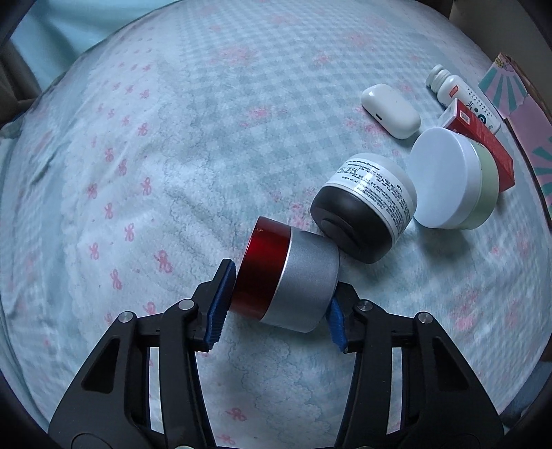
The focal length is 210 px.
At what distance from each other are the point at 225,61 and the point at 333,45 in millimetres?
133

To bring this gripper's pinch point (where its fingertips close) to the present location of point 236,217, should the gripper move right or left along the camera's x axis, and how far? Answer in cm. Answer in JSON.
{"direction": "left", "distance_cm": 2.6}

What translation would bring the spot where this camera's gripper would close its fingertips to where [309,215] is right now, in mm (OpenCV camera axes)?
(22, -32, 12)

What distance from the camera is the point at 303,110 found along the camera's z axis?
6.51 inches

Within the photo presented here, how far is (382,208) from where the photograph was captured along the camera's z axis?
0.09m

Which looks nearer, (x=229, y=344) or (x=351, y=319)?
(x=351, y=319)

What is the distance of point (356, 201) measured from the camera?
0.319 feet

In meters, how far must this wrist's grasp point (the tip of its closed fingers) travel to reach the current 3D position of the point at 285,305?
0.04

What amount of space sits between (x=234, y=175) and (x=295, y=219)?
5.3 centimetres

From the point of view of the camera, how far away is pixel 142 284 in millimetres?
123

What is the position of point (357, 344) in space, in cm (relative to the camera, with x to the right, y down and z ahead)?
(2.9, 4.8, 6.2)

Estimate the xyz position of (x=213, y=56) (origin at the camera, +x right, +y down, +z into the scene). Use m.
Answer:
(-0.072, -0.179, 0.189)

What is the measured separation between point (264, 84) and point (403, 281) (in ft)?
0.67

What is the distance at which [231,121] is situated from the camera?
16.2 centimetres

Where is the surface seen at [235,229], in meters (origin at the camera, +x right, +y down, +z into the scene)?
(-0.027, 0.012, 0.137)

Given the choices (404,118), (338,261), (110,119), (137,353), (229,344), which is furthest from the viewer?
(110,119)

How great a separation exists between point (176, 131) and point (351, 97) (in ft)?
0.53

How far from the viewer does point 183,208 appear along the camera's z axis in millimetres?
139

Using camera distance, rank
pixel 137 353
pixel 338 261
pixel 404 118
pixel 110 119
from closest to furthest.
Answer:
pixel 137 353, pixel 338 261, pixel 404 118, pixel 110 119

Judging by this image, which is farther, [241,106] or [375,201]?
[241,106]

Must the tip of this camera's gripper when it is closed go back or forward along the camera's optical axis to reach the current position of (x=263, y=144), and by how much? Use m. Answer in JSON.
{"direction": "forward", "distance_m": 0.026}

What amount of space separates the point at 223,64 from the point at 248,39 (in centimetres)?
6.2

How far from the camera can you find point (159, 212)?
0.454 ft

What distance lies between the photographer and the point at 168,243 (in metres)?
0.13

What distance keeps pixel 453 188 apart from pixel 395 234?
52 mm

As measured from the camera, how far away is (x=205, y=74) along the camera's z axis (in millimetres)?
180

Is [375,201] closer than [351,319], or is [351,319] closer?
[351,319]
